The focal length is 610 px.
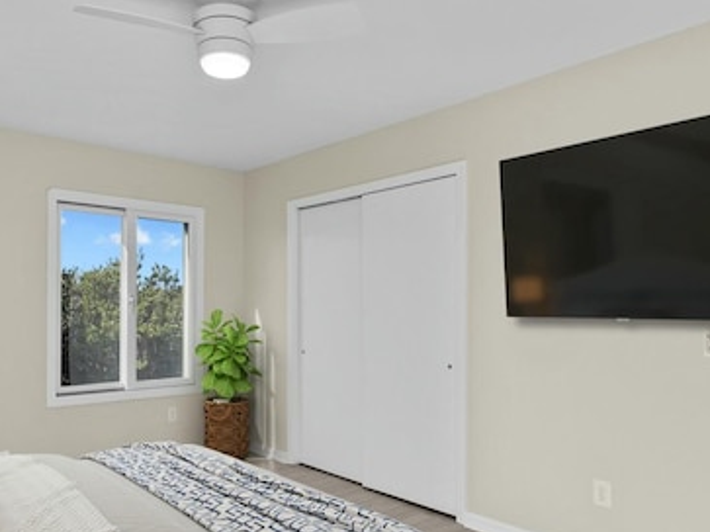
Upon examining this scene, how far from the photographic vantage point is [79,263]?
442cm

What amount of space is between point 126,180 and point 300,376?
2.11 m

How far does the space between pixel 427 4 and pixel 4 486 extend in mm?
2533

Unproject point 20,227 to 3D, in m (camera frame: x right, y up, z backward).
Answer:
(-2.37, 0.27, -4.04)

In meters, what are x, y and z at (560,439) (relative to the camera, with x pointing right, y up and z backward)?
(1.07, -0.93, -3.33)

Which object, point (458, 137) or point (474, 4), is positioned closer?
point (474, 4)

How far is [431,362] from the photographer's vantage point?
157 inches

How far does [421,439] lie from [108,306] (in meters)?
2.59

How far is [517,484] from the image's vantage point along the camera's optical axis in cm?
348

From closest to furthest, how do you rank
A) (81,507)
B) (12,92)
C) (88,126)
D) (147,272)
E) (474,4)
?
(81,507) → (474,4) → (12,92) → (88,126) → (147,272)

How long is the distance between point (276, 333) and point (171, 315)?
3.00 ft

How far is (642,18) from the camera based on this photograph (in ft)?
9.51

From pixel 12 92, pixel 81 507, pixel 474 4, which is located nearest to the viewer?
pixel 81 507

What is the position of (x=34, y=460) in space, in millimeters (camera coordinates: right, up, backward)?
(-1378, -835, -2401)

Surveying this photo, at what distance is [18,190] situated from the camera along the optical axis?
4.05 m

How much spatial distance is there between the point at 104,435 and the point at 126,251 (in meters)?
1.45

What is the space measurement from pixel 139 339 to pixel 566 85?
11.5 feet

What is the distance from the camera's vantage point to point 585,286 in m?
3.19

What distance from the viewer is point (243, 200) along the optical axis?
550 centimetres

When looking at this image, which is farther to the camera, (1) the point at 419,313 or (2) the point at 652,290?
(1) the point at 419,313

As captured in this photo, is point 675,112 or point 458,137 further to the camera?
point 458,137

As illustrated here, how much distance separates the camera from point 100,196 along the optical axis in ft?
14.7

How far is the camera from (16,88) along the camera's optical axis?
10.9 ft
